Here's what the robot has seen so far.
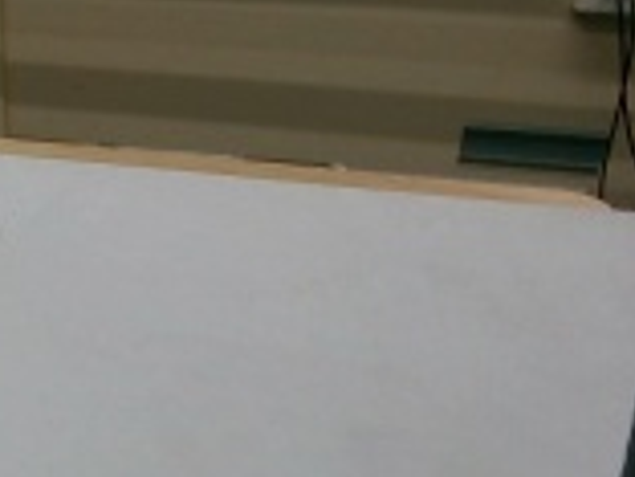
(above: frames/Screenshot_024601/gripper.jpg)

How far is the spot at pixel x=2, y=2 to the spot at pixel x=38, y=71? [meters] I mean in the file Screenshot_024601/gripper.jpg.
Roughly 0.12 metres.

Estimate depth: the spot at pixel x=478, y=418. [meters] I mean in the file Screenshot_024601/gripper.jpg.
Roughly 0.26 metres.

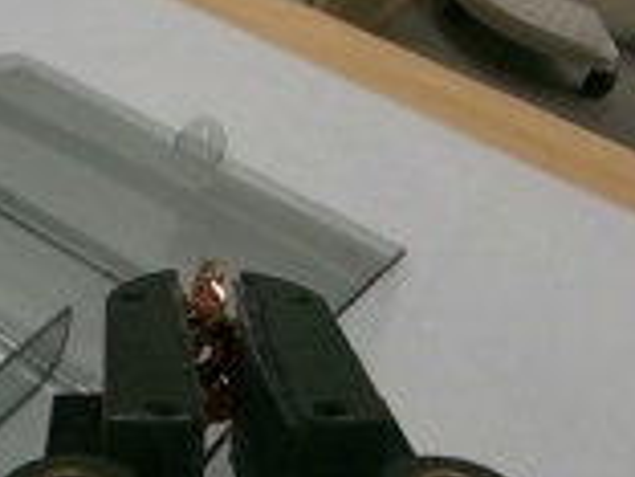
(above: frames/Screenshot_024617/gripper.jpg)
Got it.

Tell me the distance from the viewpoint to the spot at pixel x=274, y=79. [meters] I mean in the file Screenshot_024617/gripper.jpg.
Roughly 0.41 metres.

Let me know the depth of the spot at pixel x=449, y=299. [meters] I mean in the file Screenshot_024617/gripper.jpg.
Roughly 0.33 metres.

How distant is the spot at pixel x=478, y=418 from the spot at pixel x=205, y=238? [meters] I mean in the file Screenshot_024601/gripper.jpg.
Roughly 0.15 metres.

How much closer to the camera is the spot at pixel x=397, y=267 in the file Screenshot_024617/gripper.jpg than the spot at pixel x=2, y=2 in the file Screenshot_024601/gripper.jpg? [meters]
1.02 metres.

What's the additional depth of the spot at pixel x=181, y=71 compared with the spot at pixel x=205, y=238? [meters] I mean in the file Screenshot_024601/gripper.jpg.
Roughly 1.03 metres.

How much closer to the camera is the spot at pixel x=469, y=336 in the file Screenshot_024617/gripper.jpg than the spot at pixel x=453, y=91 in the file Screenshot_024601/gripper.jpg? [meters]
1.06 metres.

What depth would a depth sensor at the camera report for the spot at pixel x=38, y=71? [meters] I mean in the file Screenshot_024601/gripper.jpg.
Roughly 1.40 metres.

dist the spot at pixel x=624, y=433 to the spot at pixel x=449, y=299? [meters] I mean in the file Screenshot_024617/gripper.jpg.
Roughly 0.07 metres.

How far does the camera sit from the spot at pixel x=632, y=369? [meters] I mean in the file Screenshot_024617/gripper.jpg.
Roughly 0.33 metres.

